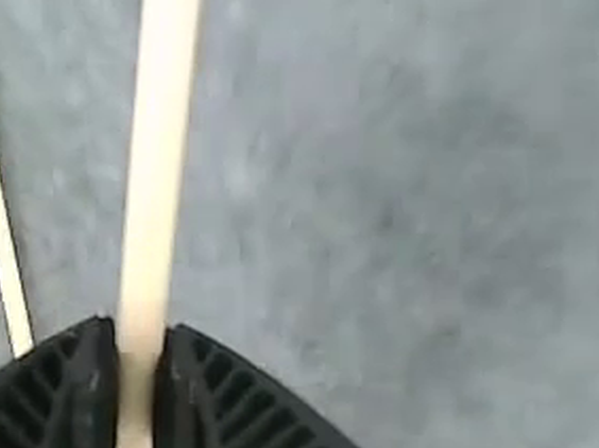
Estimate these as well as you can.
Query: Say the depth of the surface at (x=200, y=217).
A. 44.1 centimeters
B. 29.5 centimeters
Result: B
Query: Please report the distance between the lens and the surface at (x=568, y=202).
A. 19.6 centimeters
B. 34.4 centimeters
Result: B
Query: What's the depth of the surface at (x=391, y=105) in this frame?
A. 19.0 centimeters
B. 31.5 centimeters
C. 52.1 centimeters
Result: B
